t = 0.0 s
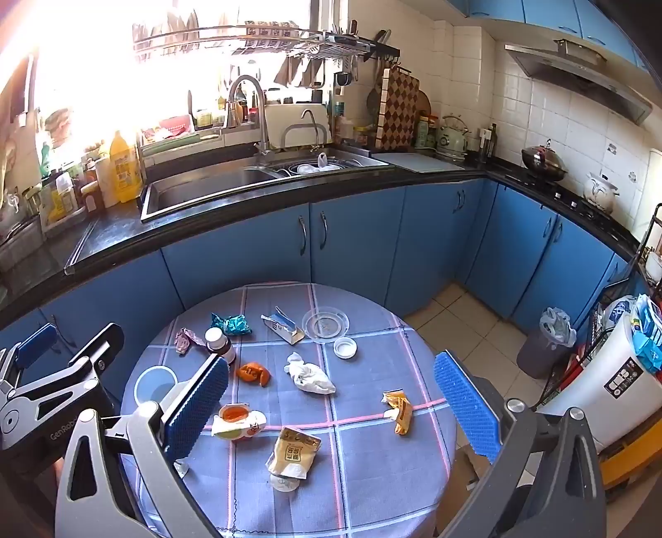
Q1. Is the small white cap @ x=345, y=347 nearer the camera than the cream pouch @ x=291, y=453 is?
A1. No.

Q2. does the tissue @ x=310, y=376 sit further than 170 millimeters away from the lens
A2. Yes.

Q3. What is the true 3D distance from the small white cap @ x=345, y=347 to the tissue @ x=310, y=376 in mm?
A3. About 91 millimeters.

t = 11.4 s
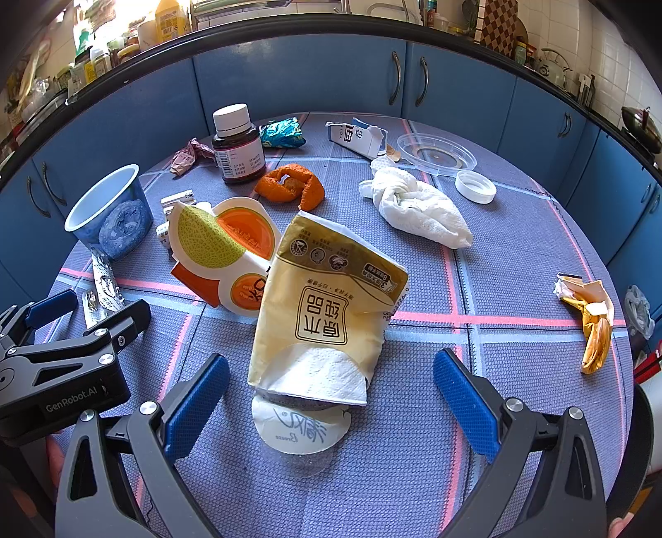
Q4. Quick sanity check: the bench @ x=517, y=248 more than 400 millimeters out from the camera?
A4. No.

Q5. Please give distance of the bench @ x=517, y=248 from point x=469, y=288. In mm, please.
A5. About 69 millimeters.

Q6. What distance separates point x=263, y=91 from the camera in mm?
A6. About 311 millimeters.

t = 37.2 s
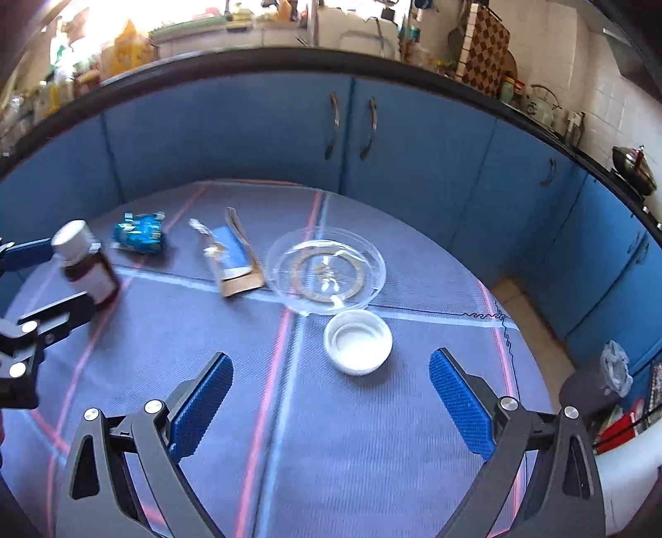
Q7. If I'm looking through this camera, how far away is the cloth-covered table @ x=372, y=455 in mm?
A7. About 108 millimeters.

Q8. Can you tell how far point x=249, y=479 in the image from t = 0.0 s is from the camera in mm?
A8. About 250 millimeters.

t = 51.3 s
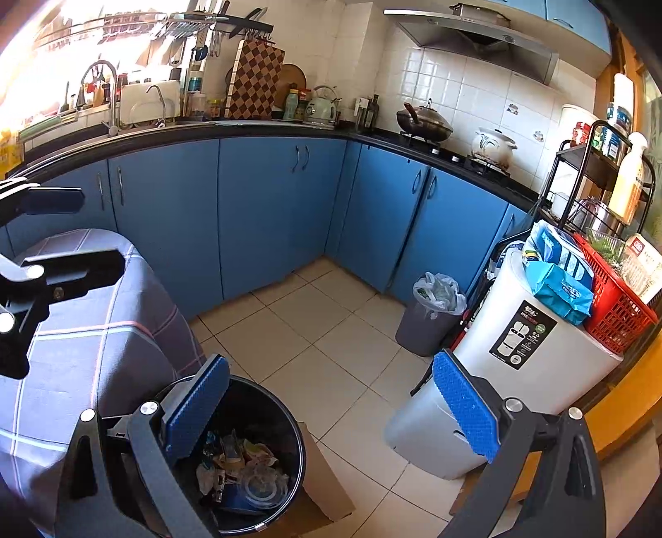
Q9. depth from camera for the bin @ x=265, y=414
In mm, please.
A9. About 338 millimeters.

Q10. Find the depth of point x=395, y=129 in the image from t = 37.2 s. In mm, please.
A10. About 369 millimeters.

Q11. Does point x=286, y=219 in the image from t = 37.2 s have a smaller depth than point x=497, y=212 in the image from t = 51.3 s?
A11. Yes.

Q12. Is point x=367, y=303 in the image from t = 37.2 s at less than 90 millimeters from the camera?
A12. No.

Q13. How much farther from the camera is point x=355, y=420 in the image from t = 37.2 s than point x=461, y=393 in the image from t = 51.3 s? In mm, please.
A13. 40 millimeters.

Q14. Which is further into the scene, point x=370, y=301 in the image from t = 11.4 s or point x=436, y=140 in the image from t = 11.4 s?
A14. Point x=436, y=140 in the image from t = 11.4 s.

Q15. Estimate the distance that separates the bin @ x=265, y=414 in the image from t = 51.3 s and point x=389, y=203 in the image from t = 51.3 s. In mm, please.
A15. About 1053 millimeters.

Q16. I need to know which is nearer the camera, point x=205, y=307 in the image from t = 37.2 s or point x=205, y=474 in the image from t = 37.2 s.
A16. Point x=205, y=474 in the image from t = 37.2 s.

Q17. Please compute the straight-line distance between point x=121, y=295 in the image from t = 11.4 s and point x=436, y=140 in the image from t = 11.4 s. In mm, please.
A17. About 356 millimeters.

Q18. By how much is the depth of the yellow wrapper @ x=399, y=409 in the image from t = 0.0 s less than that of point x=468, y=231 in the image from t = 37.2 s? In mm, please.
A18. 337 millimeters.

